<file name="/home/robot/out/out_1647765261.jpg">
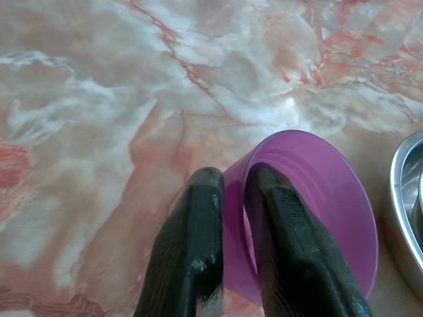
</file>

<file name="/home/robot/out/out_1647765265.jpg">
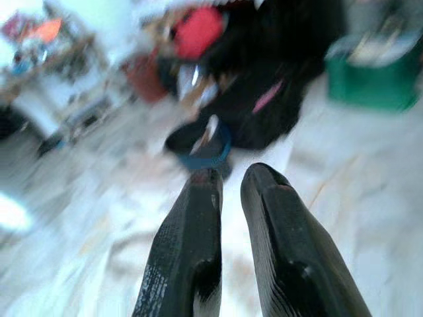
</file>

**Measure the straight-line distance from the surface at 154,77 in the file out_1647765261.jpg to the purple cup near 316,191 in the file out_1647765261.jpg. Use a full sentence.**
As the crow flies, the surface at 154,77 in the file out_1647765261.jpg to the purple cup near 316,191 in the file out_1647765261.jpg is 175mm.

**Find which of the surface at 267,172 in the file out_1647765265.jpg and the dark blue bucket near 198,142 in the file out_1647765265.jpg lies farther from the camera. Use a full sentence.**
From the camera's viewpoint, the farther of the surface at 267,172 in the file out_1647765265.jpg and the dark blue bucket near 198,142 in the file out_1647765265.jpg is the dark blue bucket near 198,142 in the file out_1647765265.jpg.

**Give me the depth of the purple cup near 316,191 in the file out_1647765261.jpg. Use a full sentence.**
The camera sees the purple cup near 316,191 in the file out_1647765261.jpg at a depth of 143mm.

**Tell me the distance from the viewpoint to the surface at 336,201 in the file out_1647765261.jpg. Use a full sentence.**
Looking through the camera, the surface at 336,201 in the file out_1647765261.jpg is about 138mm away.

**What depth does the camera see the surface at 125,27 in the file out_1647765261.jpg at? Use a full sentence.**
The estimated depth of the surface at 125,27 in the file out_1647765261.jpg from the camera is 275mm.

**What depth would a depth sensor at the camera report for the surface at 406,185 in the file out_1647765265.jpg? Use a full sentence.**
Relative to the camera, the surface at 406,185 in the file out_1647765265.jpg sits at a depth of 906mm.

